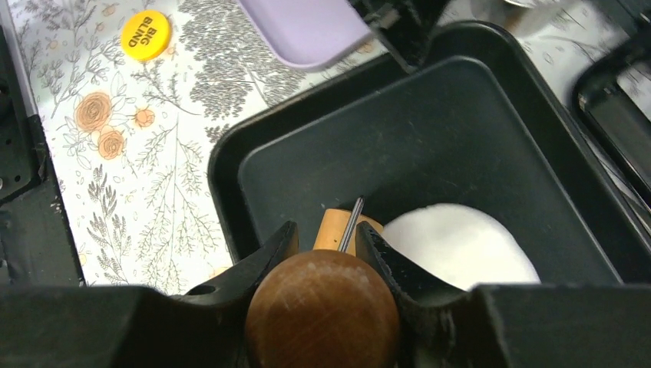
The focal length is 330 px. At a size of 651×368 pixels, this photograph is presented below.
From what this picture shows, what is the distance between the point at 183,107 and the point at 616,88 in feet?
1.05

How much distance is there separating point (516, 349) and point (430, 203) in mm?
214

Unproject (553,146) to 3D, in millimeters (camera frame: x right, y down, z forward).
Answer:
(150, -27, 220)

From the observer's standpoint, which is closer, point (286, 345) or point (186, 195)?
point (286, 345)

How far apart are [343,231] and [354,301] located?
0.13m

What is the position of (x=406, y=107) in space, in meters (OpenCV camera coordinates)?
(0.060, -0.061, 0.254)

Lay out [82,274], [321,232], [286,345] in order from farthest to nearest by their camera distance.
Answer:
1. [82,274]
2. [321,232]
3. [286,345]

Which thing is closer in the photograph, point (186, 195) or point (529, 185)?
point (529, 185)

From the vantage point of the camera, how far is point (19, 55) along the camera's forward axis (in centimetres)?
33.9

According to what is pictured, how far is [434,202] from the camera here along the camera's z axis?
23.7 cm

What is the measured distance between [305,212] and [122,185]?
0.551 feet

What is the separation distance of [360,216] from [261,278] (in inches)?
5.44

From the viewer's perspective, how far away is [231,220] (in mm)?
246

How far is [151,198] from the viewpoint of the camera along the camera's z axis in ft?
0.92

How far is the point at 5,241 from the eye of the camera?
0.30 m

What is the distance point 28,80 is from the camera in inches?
13.04

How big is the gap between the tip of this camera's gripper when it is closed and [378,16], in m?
0.11

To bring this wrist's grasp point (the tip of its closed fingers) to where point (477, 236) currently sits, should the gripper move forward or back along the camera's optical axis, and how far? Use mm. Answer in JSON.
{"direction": "forward", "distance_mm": 64}

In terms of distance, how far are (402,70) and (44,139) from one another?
33.6 cm

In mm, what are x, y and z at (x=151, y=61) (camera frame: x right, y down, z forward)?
(-165, -118, 307)

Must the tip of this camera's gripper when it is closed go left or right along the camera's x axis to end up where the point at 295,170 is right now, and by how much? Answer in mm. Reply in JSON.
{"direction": "left", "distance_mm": 25}

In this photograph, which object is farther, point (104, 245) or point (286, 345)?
point (104, 245)

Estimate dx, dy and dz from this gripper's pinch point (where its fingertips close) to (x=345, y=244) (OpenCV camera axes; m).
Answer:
(0.010, 0.015, 0.043)

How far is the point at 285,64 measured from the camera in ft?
0.88

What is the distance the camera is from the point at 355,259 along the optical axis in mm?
78

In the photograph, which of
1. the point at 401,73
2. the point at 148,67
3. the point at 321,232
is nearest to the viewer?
the point at 321,232

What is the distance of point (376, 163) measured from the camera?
250mm
